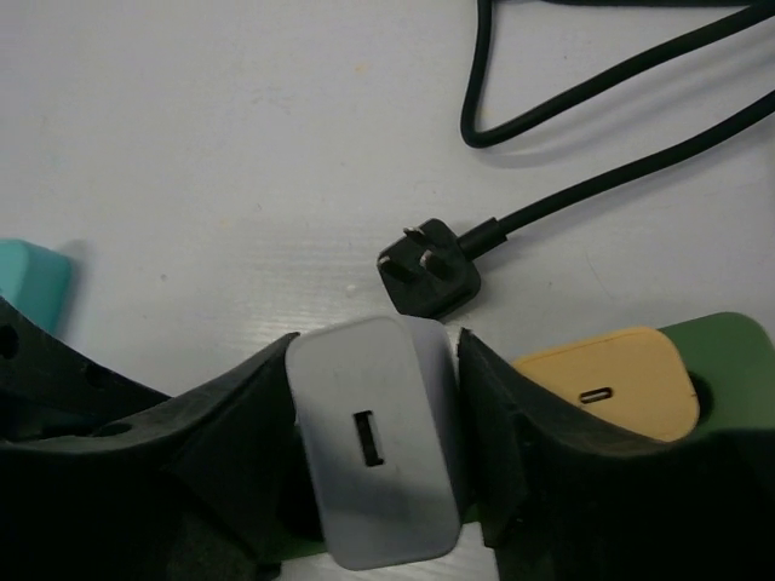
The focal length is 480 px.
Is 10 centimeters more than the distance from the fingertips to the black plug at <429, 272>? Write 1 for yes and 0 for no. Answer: 1
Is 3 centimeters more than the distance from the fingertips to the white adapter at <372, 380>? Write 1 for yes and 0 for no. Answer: 0
